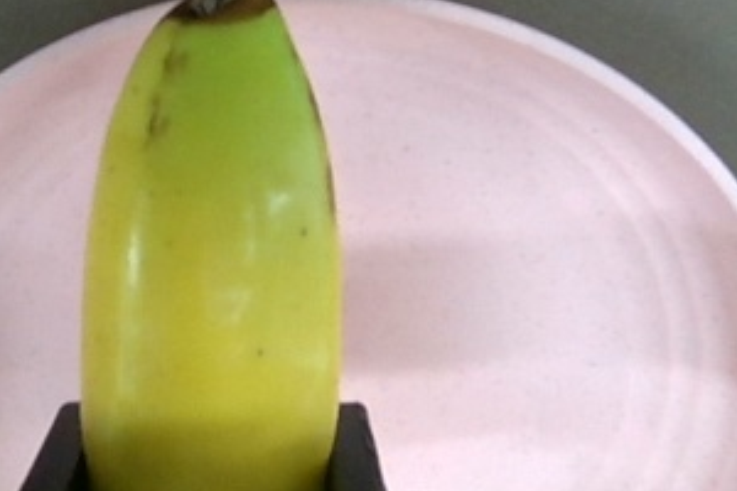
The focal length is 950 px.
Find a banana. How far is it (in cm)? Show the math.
Location: (212, 251)
Edge pixels: (82, 333), (340, 333)
Span in the image = 340 − 82 = 258 px
Real span ≈ 3.7 cm
Depth = focal length × real span / span in the image = 950 × 3.7 / 258 = 13.6 cm
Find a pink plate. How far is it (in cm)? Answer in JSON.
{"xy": [578, 335], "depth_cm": 19.9}
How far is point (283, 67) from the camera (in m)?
0.138
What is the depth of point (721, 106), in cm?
18.7
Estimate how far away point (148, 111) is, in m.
0.134
